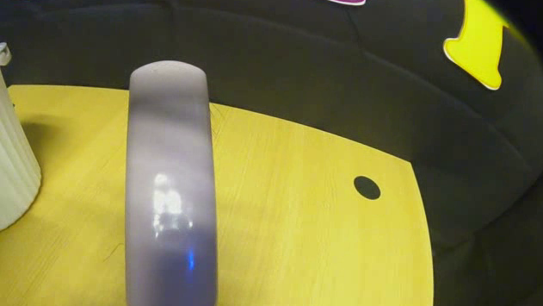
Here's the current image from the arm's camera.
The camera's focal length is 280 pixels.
How far into the scene is the spot at <381, 166>, counting from the camera? Roughly is fine. Spell it out.
Answer:
eighteen inches
Please identify which of the spot at <239, 289> and the spot at <253, 195> is nearest the camera.
Answer:
the spot at <239, 289>
Tell me: the spot at <243, 177> or the spot at <265, 249>, which is nearer the camera?
Answer:
the spot at <265, 249>
Depth of the spot at <38, 283> from the viewer? Roughly is fine. Spell it out.
Answer:
six inches
How far is the spot at <239, 289> located from the spot at <111, 227>? Roughly is fine. Spell it out.
Answer:
six inches
Camera-to-spot at <111, 227> range? Roughly is fine. Spell it out.
Answer:
nine inches
I want to know how far the spot at <253, 195> is from the spot at <38, 283>. Roughly is fine. Spell it out.
Answer:
ten inches
